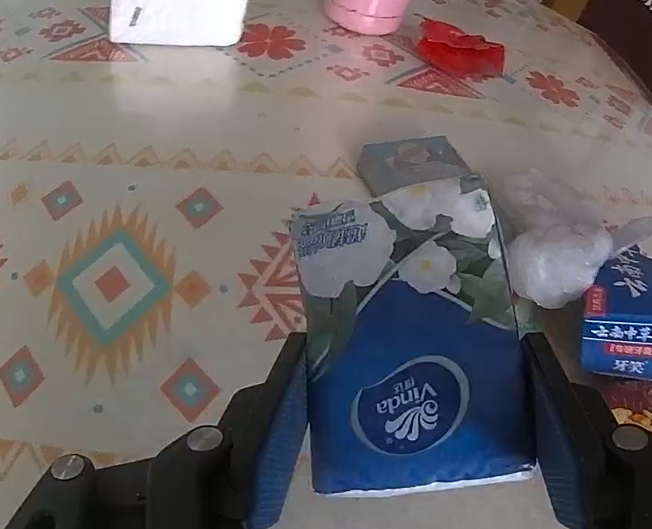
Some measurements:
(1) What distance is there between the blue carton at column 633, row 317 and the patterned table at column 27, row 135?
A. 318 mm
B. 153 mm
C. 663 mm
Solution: A
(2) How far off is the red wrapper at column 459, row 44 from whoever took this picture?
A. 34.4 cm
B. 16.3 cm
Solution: A
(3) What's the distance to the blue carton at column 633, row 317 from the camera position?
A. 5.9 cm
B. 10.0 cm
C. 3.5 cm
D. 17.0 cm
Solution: D
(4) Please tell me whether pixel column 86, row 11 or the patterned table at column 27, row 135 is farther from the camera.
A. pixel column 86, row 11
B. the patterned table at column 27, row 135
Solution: A
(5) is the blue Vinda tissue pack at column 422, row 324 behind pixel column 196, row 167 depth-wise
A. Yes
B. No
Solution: B
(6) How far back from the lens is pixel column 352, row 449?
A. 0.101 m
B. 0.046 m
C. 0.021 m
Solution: A
